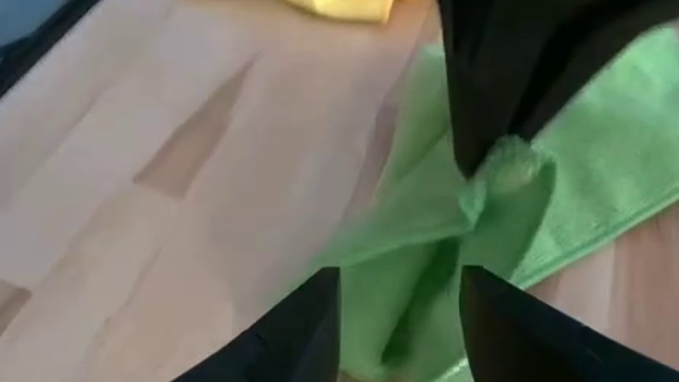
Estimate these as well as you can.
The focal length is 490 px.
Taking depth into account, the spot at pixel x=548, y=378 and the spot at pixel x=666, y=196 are 251mm apart.
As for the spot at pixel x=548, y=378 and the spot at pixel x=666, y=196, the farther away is the spot at pixel x=666, y=196.
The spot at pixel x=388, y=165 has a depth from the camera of 266mm.
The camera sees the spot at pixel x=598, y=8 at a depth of 122mm.
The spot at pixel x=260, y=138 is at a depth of 284mm.
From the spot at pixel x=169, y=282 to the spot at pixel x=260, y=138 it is 96mm.
